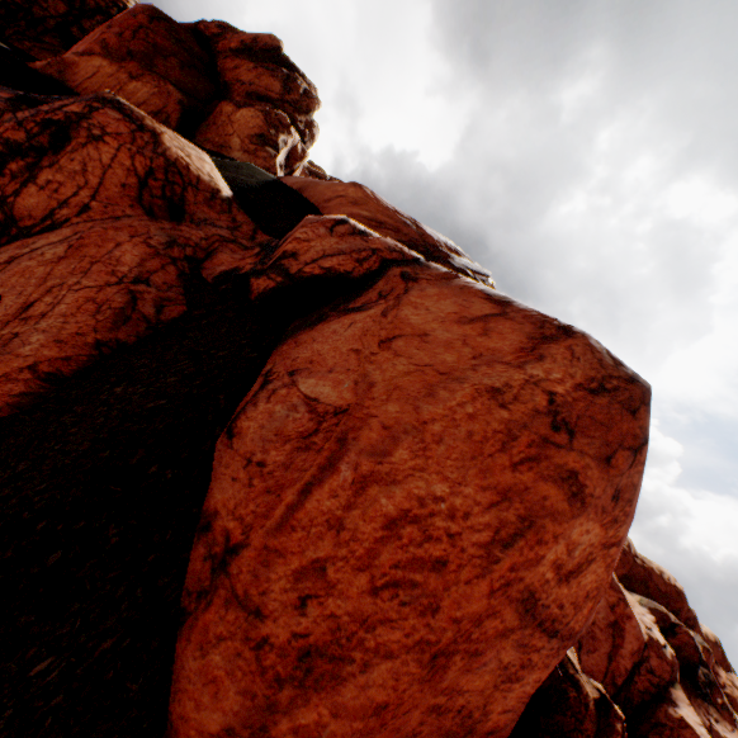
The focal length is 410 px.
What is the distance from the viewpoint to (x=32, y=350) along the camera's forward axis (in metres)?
4.38

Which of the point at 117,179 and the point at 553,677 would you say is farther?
the point at 117,179

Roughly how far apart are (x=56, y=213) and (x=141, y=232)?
138 cm

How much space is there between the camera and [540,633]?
11.2 ft

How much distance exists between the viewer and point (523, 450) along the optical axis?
10.5 feet

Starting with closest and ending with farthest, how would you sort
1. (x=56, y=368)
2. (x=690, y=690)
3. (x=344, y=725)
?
(x=344, y=725)
(x=56, y=368)
(x=690, y=690)

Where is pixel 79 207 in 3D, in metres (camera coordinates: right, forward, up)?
(-4.32, 6.13, 2.40)

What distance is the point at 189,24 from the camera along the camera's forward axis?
72.1ft

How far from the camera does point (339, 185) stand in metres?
9.75

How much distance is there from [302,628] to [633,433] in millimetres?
3051

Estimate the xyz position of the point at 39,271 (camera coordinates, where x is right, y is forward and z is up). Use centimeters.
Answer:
(-434, 538, 127)

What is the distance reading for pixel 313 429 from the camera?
360 cm

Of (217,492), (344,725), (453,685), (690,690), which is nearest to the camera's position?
(344,725)

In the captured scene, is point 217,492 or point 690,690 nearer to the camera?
point 217,492

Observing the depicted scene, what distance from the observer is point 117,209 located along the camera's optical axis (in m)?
6.28

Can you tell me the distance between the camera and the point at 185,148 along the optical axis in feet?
24.8

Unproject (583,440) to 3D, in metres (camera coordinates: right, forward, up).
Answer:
(1.73, 3.26, -0.58)

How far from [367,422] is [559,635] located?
8.59ft

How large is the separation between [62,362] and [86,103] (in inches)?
207

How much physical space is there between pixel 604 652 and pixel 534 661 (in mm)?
37720

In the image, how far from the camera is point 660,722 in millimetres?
29415

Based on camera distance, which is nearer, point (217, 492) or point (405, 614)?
point (405, 614)

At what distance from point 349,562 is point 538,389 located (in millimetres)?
2039
